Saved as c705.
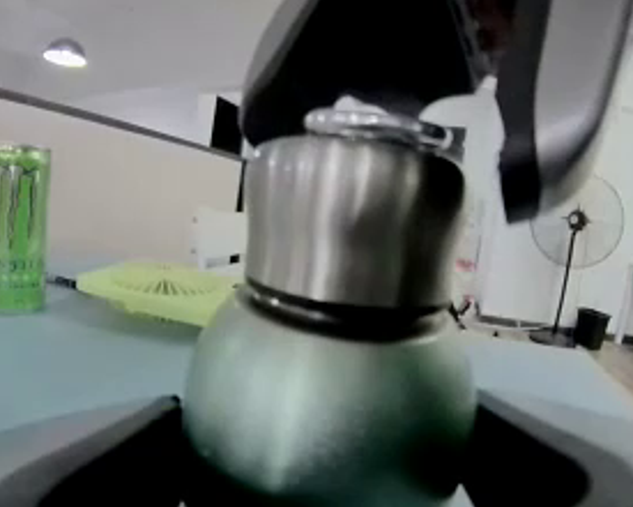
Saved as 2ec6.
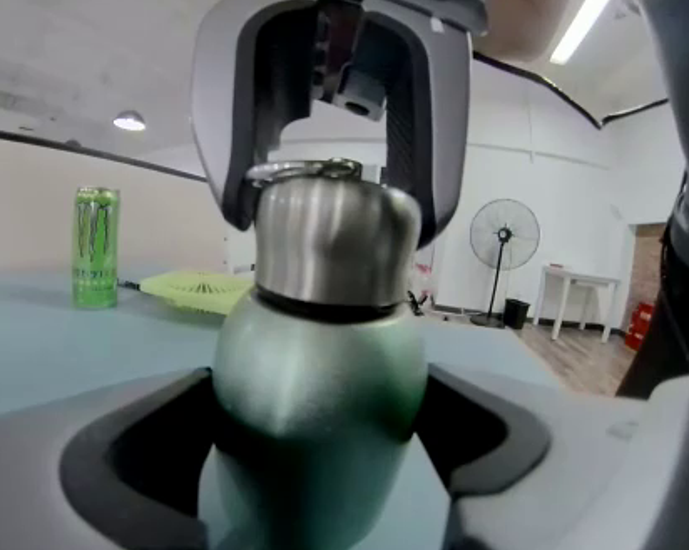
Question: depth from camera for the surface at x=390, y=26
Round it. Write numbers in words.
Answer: seven centimetres

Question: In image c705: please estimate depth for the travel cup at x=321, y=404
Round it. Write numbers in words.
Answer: eight centimetres

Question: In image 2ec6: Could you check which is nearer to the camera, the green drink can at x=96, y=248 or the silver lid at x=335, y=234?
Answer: the silver lid

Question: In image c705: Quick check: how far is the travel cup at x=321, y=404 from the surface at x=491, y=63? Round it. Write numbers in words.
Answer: fifteen centimetres

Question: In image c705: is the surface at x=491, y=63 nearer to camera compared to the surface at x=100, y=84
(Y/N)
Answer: Y

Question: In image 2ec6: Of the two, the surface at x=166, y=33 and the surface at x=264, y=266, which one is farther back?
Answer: the surface at x=166, y=33

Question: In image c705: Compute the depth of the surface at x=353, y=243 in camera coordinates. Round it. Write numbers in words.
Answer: eight centimetres

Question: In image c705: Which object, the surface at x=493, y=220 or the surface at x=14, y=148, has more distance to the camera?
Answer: the surface at x=493, y=220

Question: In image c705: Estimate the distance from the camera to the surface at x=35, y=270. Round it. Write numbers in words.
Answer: twenty-seven centimetres

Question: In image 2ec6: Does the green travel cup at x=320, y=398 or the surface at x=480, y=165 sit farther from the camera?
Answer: the surface at x=480, y=165

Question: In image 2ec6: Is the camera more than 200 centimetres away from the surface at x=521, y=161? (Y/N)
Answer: Y

